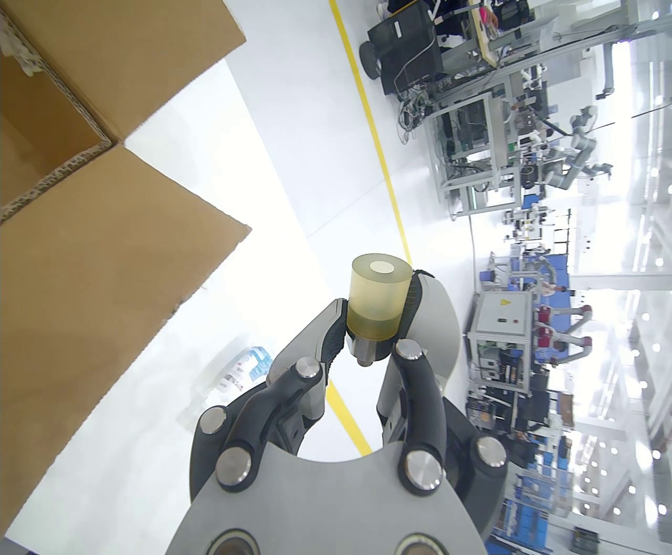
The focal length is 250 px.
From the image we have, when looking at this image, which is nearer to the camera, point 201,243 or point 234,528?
point 234,528

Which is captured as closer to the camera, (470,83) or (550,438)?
(470,83)

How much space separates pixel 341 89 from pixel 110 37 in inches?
76.77

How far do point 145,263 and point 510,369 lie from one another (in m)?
5.693

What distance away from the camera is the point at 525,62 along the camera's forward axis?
2.299 m

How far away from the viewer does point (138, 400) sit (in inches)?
12.76

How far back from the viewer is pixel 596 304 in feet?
15.580

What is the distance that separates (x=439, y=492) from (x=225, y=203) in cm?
45.0

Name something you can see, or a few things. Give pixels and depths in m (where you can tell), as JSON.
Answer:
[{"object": "clear bottle", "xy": [237, 373]}, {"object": "yellowish cylinder", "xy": [379, 300], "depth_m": 0.100}]

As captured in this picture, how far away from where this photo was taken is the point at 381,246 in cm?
209.2

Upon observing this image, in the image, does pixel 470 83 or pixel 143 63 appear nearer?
pixel 143 63

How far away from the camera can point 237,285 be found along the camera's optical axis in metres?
0.432

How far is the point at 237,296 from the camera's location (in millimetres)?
433

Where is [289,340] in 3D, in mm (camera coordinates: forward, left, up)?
(513, 88, -126)

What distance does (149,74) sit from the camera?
6.67 inches

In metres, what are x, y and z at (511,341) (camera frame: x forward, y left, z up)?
(3.880, -2.798, -0.963)

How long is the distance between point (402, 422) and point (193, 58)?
260 mm

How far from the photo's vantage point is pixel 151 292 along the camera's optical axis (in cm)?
15.5
